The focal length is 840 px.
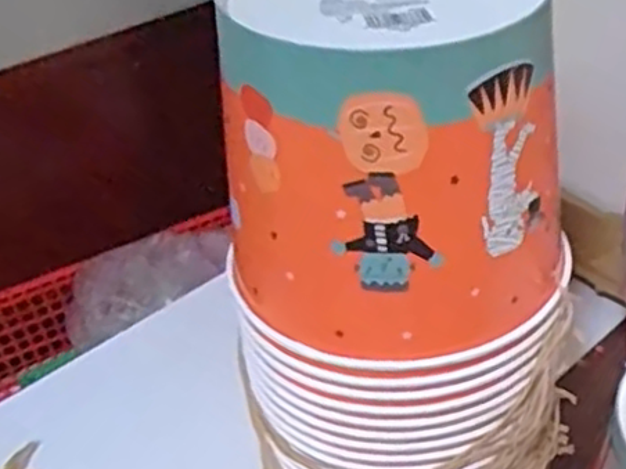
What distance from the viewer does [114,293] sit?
98.8 centimetres

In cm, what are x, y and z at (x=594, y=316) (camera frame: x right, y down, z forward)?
(22.1, 6.3, 63.3)

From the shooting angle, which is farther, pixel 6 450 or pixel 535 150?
pixel 6 450

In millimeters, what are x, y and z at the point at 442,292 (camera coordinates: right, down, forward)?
(53, 24, 339)

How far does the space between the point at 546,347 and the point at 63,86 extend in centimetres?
84.4

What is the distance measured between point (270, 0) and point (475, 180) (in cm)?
11.3

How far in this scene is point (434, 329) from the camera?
0.348 m

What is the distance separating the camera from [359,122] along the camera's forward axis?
30.4 centimetres

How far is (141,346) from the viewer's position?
2.144 feet

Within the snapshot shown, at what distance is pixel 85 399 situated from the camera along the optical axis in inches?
24.12

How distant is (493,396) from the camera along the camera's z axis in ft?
1.222

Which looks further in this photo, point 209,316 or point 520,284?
point 209,316

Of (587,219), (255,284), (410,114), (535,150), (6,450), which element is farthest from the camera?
(587,219)

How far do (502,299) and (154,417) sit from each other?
0.324 meters

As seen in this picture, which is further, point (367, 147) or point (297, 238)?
point (297, 238)

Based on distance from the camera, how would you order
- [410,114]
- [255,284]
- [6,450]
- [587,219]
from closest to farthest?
[410,114] → [255,284] → [6,450] → [587,219]

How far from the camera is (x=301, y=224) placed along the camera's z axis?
339 millimetres

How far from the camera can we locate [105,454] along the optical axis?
1.877ft

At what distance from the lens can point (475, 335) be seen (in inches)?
13.86

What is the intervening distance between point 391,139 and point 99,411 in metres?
0.380

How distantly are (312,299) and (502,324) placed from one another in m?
0.083

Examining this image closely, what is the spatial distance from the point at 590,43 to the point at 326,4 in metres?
0.412

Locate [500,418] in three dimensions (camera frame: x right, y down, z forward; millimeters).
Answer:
(88, 86, 380)
